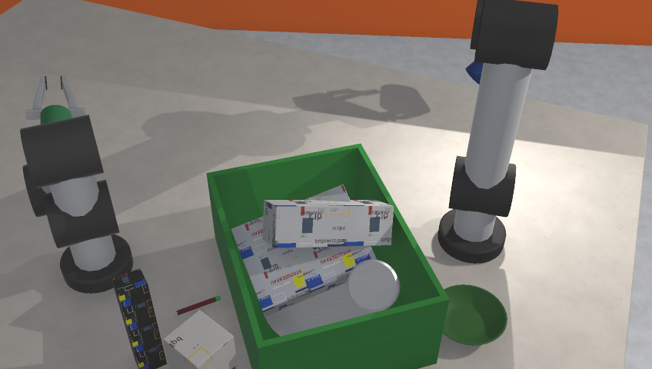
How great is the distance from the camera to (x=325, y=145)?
64.17 inches

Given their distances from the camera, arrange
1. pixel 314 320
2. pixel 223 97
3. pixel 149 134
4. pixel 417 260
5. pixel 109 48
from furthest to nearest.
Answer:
1. pixel 109 48
2. pixel 223 97
3. pixel 149 134
4. pixel 314 320
5. pixel 417 260

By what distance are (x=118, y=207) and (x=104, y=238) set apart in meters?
0.21

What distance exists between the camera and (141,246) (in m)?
1.39

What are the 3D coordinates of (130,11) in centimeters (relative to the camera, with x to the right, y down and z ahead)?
(-57.8, -51.0, 209.1)

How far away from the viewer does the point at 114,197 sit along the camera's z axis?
1.49m

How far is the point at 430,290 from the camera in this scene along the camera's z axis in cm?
112.5

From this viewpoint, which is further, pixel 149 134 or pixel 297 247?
pixel 149 134

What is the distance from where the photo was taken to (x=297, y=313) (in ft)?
4.14

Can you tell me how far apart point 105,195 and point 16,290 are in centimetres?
27.2

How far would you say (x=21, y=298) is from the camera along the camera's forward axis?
1.29m

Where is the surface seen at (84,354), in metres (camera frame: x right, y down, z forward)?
(-0.410, 0.288, 1.202)

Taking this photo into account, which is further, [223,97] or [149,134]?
[223,97]

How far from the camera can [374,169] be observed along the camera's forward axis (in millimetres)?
1307

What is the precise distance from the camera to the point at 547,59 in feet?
3.43

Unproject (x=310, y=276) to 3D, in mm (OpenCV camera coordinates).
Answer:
(-26, 154, 1189)

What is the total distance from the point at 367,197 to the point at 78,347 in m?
0.58

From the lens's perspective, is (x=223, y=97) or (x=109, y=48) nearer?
(x=223, y=97)

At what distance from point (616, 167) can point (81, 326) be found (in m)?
1.17

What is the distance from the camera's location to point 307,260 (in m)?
1.20

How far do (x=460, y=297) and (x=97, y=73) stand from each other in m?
1.12

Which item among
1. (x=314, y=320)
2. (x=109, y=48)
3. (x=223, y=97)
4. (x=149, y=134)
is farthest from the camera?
(x=109, y=48)

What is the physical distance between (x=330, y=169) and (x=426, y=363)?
0.41m
